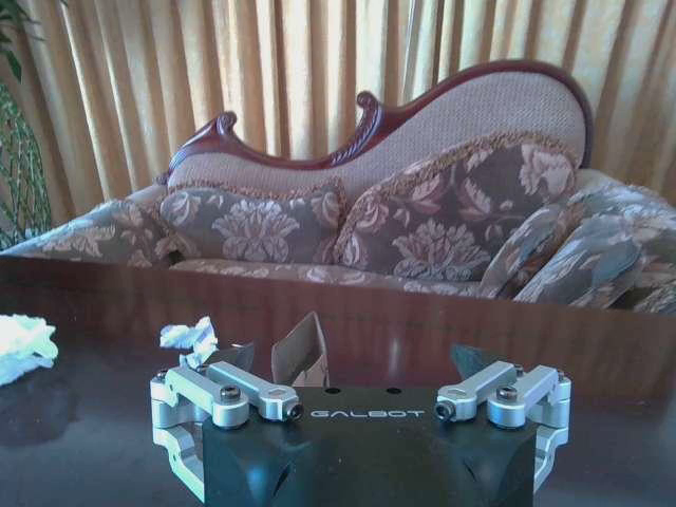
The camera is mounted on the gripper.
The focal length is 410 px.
In terms of distance to the camera, which is greater: the spot at pixel <63, 210> or the spot at pixel <333, 166>?
The spot at pixel <63, 210>.
What's the depth of the smaller scrap @ <188, 336> in this frame?
0.38 meters.
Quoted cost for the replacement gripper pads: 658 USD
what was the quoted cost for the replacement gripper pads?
The replacement gripper pads were quoted at 658 USD.
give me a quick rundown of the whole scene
A gripper is over a dark, shiny tabletop with some crumpled white pieces and a brown cardboard-like object on it. Behind the table is an ornate sofa with floral upholstery and cushions. Gold-toned curtains hang behind the sofa, and there's some greenery at the left edge.
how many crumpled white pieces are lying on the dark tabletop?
There are two crumpled white pieces on the tabletop.
Find out if the larger scrap @ <24, 343> is farther than 0.2 meters from the camera
Reply YES or NO.
YES.
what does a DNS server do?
It translates domain names into IP addresses so computers can find each other on a network.
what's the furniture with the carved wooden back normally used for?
It's a sofa, normally used for sitting or lounging.
